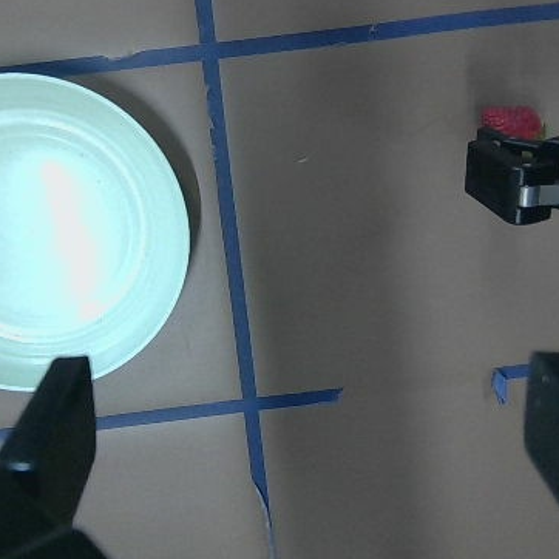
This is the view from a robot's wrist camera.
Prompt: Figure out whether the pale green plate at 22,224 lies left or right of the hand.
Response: Going by the photo, left.

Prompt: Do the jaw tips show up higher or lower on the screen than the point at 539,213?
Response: The jaw tips are lower in the camera image.

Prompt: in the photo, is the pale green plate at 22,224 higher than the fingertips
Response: Yes.

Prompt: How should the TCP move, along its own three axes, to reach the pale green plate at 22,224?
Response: Move 16.4 centimeters left, 3.8 centimeters down and 28.5 centimeters forward.

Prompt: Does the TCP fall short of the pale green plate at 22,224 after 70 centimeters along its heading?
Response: No.

